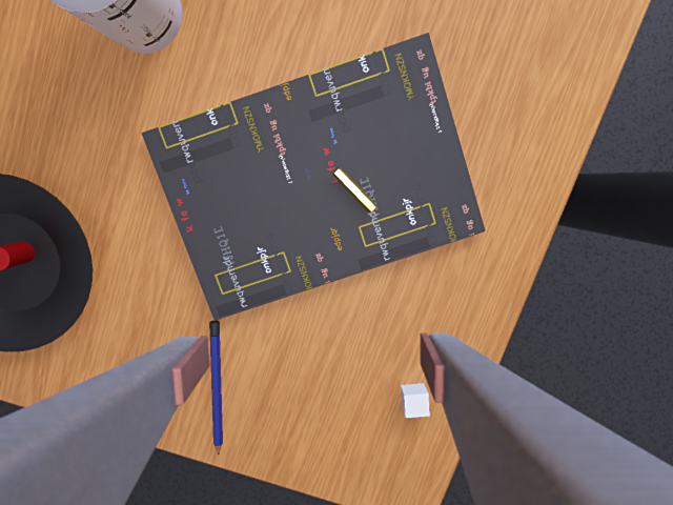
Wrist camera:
Work out how far the pencil located at (216, 384) is from the camera's viewpoint. Report lengths in meters. I'd estimate 0.406 meters.
Work out how far the block located at (414, 400) is from the camera's viewpoint. Report lengths in meters. I'd estimate 0.397 meters.
Work out how far the book located at (285, 187) is from the camera's viewpoint. Report lengths in meters. I'd estimate 0.377 meters.
Work out how far the plate located at (52, 273) is from the camera's viewpoint. Report lengths in meters. I'd estimate 0.394 meters.
